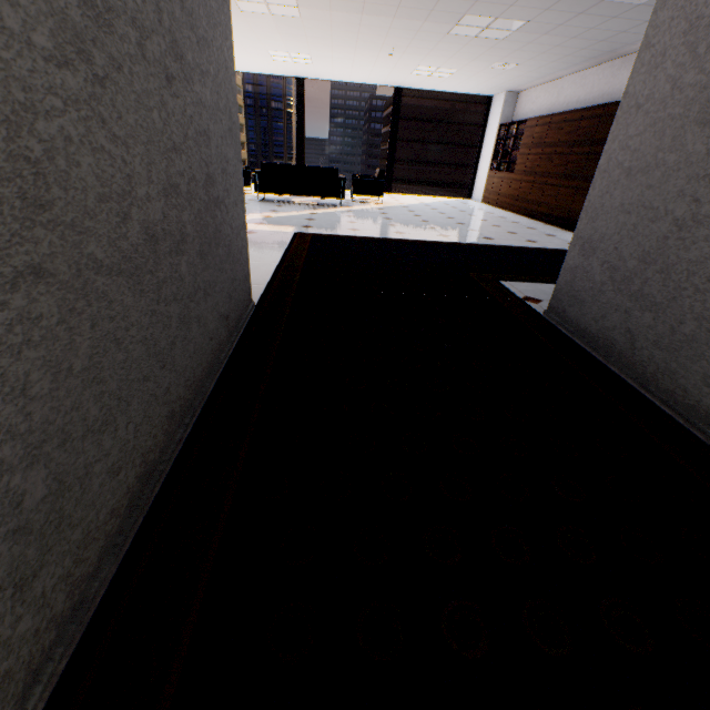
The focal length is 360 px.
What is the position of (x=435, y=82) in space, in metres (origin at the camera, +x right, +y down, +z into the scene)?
(2.25, -7.62, 9.93)

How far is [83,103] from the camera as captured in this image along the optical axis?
788 mm

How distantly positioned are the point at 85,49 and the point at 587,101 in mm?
9846

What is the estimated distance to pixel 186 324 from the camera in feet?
4.61

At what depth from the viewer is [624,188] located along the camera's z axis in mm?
2143

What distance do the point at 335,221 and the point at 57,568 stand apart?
6310 millimetres

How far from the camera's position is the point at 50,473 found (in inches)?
28.8

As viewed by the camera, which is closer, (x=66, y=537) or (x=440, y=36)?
(x=66, y=537)

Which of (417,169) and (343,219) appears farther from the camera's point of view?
(417,169)

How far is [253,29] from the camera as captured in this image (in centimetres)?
673

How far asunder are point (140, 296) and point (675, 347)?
2372 mm

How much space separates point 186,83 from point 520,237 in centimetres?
613

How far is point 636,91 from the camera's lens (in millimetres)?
2082

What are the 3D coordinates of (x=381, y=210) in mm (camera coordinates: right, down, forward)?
(604, -3355, 8227)

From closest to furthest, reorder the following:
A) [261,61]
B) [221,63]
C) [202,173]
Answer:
[202,173] < [221,63] < [261,61]

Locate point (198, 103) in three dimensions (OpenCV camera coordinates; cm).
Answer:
(-63, -101, 143)

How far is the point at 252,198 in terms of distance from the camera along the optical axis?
852cm

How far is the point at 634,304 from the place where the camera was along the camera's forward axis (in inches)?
80.4

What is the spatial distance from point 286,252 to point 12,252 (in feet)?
12.0

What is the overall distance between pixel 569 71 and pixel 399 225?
5678 mm

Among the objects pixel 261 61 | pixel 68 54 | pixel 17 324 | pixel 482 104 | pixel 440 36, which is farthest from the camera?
pixel 482 104

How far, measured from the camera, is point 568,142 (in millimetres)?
7418

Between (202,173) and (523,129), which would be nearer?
(202,173)
